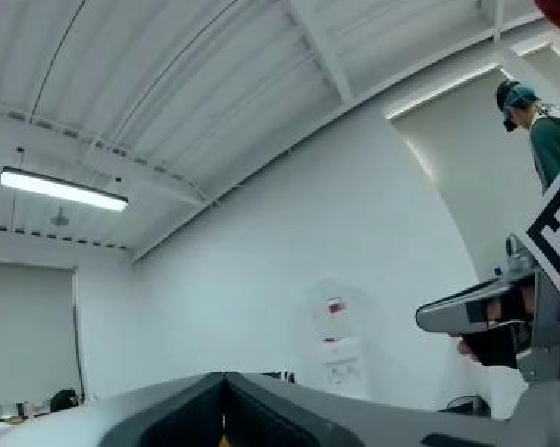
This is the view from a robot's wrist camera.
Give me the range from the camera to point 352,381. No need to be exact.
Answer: 137 centimetres
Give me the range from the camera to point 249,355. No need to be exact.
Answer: 205 centimetres
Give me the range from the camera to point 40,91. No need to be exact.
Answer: 98 centimetres
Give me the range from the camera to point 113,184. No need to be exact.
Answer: 224 centimetres
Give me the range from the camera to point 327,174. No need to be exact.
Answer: 216 centimetres
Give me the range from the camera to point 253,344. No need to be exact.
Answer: 206 centimetres
